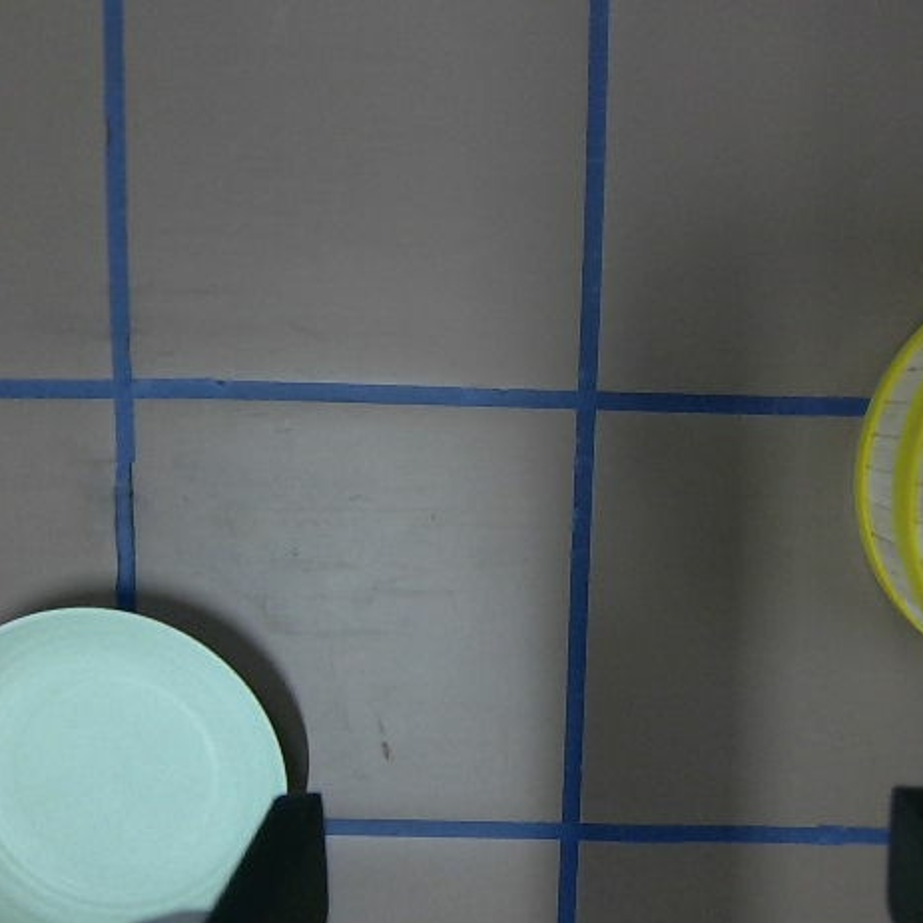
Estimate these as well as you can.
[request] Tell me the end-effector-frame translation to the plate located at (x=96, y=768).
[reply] Left: 0.249 m, then down: 0.135 m, then forward: 0.331 m
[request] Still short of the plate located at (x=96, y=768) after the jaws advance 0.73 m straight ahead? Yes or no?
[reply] No
